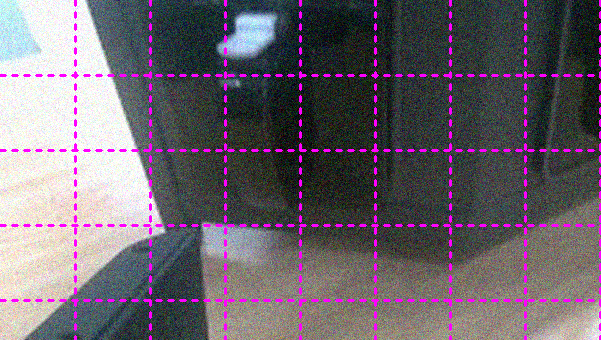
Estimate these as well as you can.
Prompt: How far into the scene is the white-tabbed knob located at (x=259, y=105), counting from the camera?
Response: 16.0 cm

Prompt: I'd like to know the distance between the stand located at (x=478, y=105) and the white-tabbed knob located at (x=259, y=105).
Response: 6.4 cm

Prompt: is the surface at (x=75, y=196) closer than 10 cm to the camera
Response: No

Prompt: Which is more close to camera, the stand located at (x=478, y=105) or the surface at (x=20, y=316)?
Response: The stand located at (x=478, y=105)

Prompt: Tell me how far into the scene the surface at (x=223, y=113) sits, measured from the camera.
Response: 16.4 cm

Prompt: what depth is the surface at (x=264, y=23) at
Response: 16.8 cm

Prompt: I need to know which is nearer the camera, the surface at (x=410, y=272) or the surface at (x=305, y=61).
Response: The surface at (x=305, y=61)

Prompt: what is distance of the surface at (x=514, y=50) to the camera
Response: 16.8 cm

